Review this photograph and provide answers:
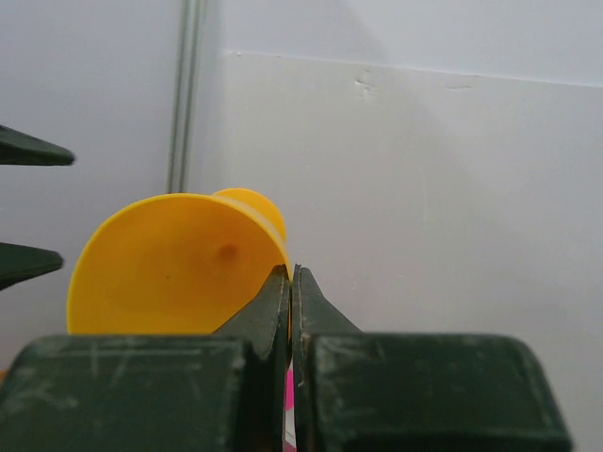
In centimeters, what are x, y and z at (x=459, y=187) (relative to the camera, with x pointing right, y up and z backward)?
(18.5, 4.8, -41.9)

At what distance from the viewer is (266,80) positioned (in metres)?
0.584

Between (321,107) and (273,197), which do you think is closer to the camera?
(321,107)

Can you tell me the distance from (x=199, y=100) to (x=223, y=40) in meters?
0.117

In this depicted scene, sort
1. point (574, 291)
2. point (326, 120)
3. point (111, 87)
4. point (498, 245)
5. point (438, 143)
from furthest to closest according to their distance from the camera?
point (111, 87)
point (326, 120)
point (438, 143)
point (498, 245)
point (574, 291)

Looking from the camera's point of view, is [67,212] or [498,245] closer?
[498,245]

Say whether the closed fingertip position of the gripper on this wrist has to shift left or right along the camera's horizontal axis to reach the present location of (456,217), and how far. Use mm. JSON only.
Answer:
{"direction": "right", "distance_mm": 187}

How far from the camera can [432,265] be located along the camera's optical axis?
1.470ft

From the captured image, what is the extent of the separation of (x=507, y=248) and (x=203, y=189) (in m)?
0.524

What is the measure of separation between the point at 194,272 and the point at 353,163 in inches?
14.50

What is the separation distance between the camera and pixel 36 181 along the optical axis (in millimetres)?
571

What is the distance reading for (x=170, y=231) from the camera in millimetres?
156

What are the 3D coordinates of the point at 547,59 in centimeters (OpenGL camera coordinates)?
(24.5, 16.6, -35.6)

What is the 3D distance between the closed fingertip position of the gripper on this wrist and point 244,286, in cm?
4.2

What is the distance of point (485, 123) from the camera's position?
396 mm

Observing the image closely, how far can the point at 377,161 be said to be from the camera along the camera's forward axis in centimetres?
48.0

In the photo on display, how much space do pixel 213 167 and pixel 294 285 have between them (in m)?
0.603

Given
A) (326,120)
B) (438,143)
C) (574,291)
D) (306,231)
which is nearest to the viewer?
(574,291)

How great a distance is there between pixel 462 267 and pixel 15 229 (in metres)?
0.645

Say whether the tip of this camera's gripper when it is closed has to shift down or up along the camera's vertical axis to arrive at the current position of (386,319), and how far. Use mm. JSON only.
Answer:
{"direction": "down", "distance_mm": 102}

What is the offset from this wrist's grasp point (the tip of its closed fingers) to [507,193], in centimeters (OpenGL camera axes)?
(22.6, 5.7, -24.0)

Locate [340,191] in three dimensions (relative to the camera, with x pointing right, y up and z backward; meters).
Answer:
(0.062, 0.054, -0.520)

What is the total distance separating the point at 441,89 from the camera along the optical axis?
0.421 meters

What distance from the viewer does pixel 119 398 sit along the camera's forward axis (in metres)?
0.031

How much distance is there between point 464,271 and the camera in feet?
1.393

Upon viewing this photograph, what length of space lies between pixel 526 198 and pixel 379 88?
0.216 metres

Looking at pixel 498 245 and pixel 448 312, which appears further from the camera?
pixel 448 312
